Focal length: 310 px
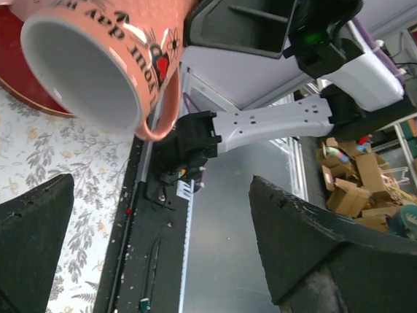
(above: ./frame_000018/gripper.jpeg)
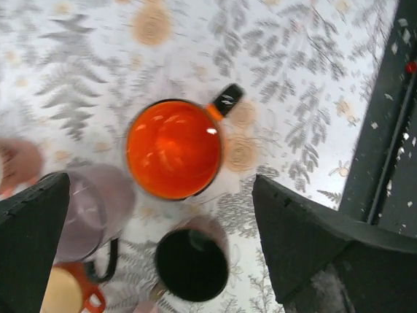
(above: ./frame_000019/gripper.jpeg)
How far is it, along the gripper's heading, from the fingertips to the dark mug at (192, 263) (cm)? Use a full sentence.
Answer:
Depth-wise, along the approach, the dark mug at (192, 263) lies in front of the fingers by 3.1 cm.
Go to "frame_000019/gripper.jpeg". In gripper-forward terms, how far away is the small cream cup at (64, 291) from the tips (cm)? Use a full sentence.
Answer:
Measured along the approach axis, the fingertips are short of the small cream cup at (64, 291) by 1.3 cm.
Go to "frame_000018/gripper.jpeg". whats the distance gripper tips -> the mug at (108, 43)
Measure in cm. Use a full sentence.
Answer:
The gap from the gripper tips to the mug at (108, 43) is around 6.6 cm.
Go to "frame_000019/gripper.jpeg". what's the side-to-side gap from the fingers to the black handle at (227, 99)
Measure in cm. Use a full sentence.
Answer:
In the left-right direction, the black handle at (227, 99) is displaced from the claw by 6.7 cm right.
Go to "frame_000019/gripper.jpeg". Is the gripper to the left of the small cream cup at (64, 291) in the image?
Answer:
No
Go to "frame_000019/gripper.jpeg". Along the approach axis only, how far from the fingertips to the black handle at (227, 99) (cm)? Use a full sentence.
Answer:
Moving straight along its axis, the tool tip reaches the level of the black handle at (227, 99) after 15.7 cm.
